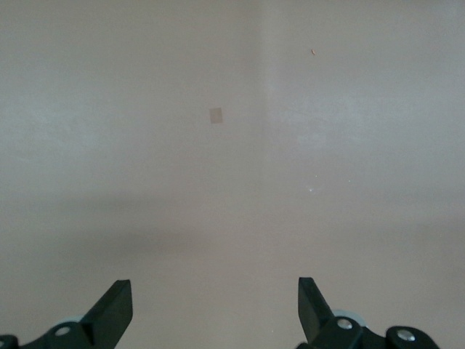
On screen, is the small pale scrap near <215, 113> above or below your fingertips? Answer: In the image, the small pale scrap near <215, 113> is above the fingertips.
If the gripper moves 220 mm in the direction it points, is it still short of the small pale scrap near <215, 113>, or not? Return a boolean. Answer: True
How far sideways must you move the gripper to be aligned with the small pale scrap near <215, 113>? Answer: Maybe 0.029 m to the left.
